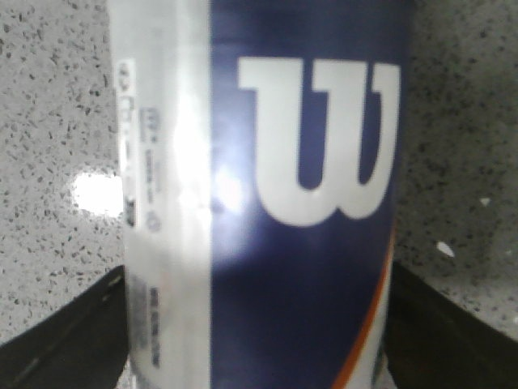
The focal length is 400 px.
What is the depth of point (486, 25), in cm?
13.4
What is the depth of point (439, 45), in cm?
13.6
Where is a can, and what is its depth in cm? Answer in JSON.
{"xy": [260, 109], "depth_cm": 6.4}
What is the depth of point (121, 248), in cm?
15.9
